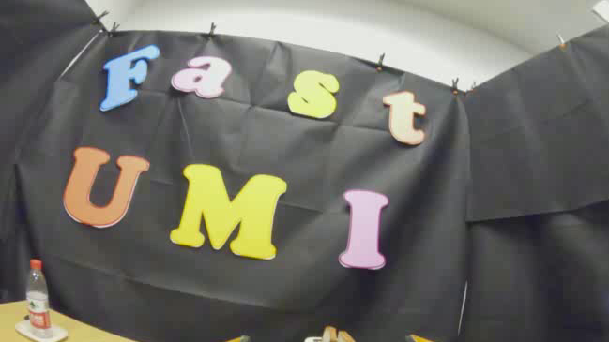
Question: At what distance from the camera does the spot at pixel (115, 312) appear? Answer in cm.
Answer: 68.9 centimeters.

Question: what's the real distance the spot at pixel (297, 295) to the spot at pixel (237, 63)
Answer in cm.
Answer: It's about 90.4 centimeters.

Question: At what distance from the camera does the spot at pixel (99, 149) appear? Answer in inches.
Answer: Roughly 33.3 inches.

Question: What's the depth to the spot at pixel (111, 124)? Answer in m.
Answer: The camera is 0.877 meters from the spot at pixel (111, 124).

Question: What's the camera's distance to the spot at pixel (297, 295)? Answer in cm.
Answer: About 79.3 centimeters from the camera.

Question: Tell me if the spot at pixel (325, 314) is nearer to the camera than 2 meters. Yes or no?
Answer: yes

